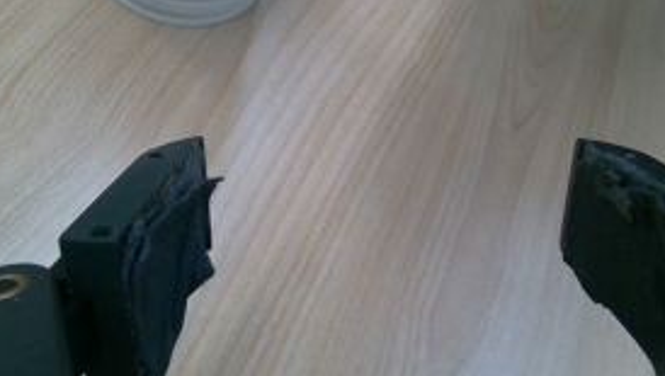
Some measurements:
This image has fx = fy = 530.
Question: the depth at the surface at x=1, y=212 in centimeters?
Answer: approx. 16.5 cm

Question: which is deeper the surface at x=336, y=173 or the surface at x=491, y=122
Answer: the surface at x=491, y=122

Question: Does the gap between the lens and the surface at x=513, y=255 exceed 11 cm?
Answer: yes

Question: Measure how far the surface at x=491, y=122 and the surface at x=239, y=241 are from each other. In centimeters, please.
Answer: approx. 13.1 cm

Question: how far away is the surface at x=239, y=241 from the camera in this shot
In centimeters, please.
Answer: approx. 18.4 cm

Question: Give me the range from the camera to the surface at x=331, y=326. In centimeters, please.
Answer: approx. 18.1 cm

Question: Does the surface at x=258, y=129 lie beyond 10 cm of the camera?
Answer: yes

